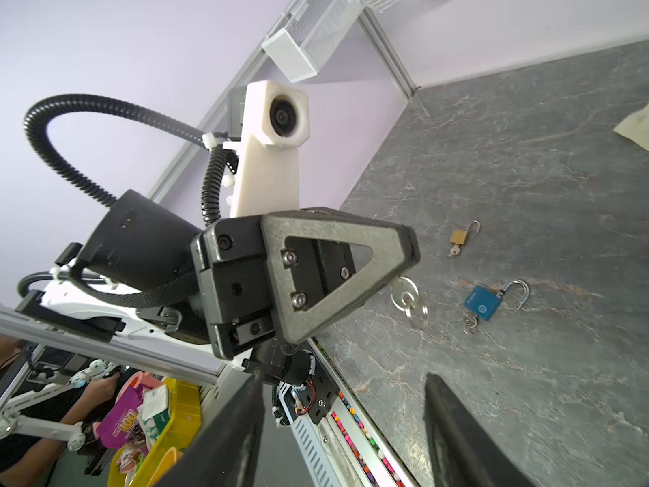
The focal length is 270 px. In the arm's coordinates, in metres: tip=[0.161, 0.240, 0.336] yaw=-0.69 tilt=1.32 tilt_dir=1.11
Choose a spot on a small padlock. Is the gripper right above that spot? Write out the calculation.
Small padlock: pixel (483, 301)
Going straight down, the gripper lands at: (553, 469)
Offset right in the picture: about -0.002 m
Offset up in the picture: about 0.174 m
Picture right, in the arm's axes = (cos(yaw), sin(yaw)) = (cos(-0.69), sin(-0.69)) = (0.771, -0.637)
Picture up, in the arm's axes = (-sin(yaw), cos(yaw)) = (0.637, 0.771)
Move = offset right * picture right + offset up * picture up = -0.002 * (0.771, -0.637) + 0.174 * (0.637, 0.771) = (0.109, 0.135) m
Target = tip + move = (0.161, 0.240) + (0.109, 0.135) = (0.270, 0.375) m
Length of the move = sqrt(0.109^2 + 0.135^2) = 0.174 m
Lined up (within 0.02 m)? 0.174 >= 0.02, so no
